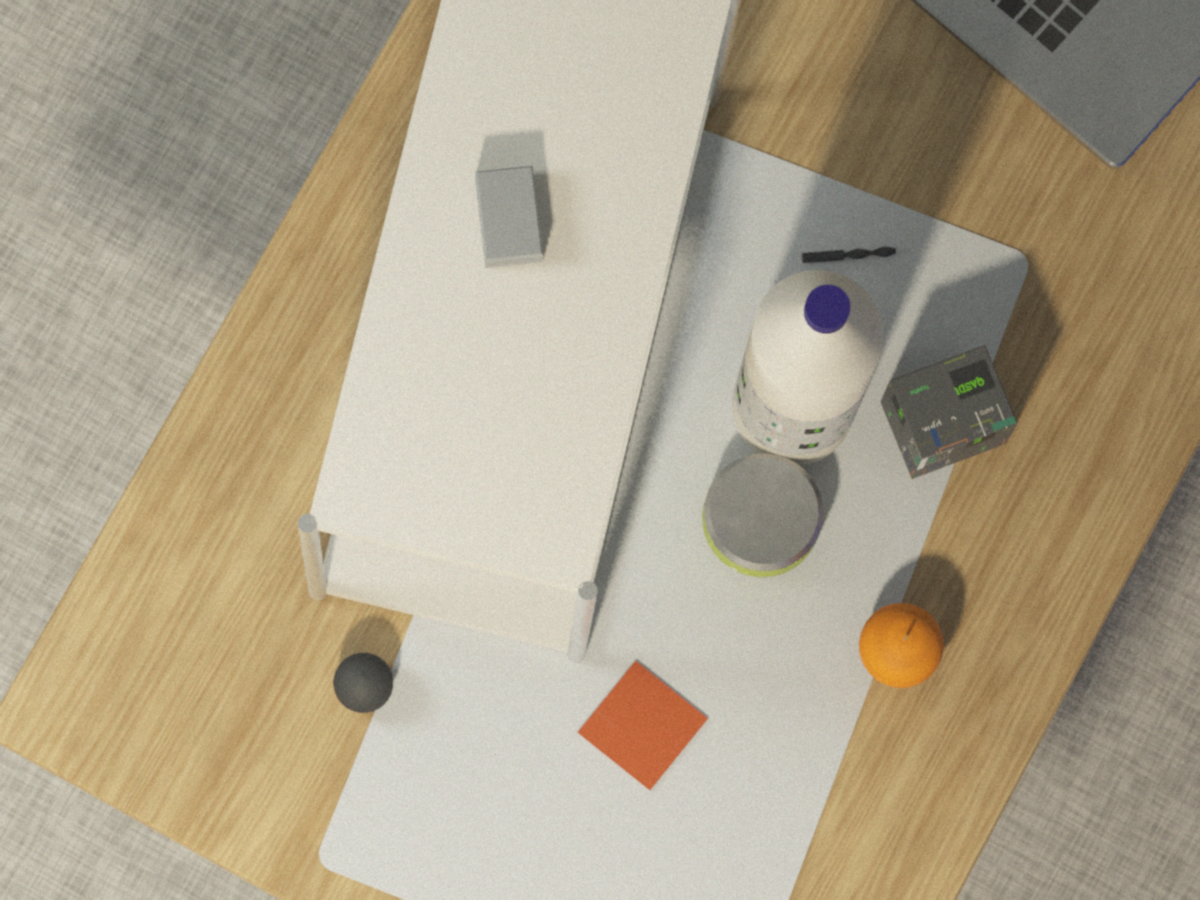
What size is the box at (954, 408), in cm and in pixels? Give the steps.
Actual span ≈ 8.7 cm
Opposite edges: (893, 432), (1003, 391)
Apparent span = sqrt((1003 - 893)^2 + (432 - 391)^2) = 117 px
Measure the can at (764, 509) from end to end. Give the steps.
Actual span ≈ 8.7 cm
Opposite edges: (743, 573), (782, 457)
Apparent span = sqrt((782 - 743)^2 + (573 - 457)^2) = 122 px
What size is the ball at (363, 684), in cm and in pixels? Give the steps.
Actual span ≈ 4.2 cm
Opposite edges: (363, 652), (363, 712)
Apparent span = 712 - 652 = 60 px
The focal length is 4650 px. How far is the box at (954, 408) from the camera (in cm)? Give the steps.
Depth = focal length * actual span / apparent span = 4650 * 8.7 / 117 = 345.8 cm
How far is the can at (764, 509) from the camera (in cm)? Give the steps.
Depth = focal length * actual span / apparent span = 4650 * 8.7 / 122 = 331.6 cm
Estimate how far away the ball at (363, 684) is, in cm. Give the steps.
Depth = focal length * actual span / apparent span = 4650 * 4.2 / 60 = 325.5 cm
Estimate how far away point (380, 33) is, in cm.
410.8
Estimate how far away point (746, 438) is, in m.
3.333
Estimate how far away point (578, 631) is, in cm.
317.9
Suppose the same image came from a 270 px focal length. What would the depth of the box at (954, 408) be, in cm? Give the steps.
Depth = focal length * actual span / apparent span = 270 * 8.7 / 117 = 20.1 cm
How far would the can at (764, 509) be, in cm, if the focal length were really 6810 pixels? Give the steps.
Depth = focal length * actual span / apparent span = 6810 * 8.7 / 122 = 485.6 cm
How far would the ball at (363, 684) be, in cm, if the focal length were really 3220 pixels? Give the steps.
Depth = focal length * actual span / apparent span = 3220 * 4.2 / 60 = 225.4 cm
